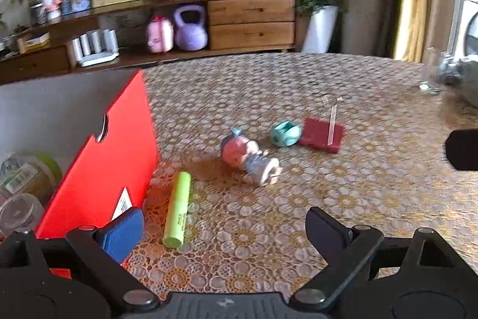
If this photo were printed as a transparency, would the red binder clip appear on the left or right when viewed face-down? Answer in JSON.
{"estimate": "left"}
If the image were cropped to keep only x >= width / 2, would the part of the red box at (103, 170) be cut out? Answer in JSON.
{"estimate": "yes"}
To shove the red box at (103, 170) toward the middle of the image, which side of it do you press on, left or right? Answer in JSON.
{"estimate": "left"}
Swinging the camera to the left, is the red binder clip lost from view later or earlier than the middle of the current shot? Answer in JSON.
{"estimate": "earlier"}
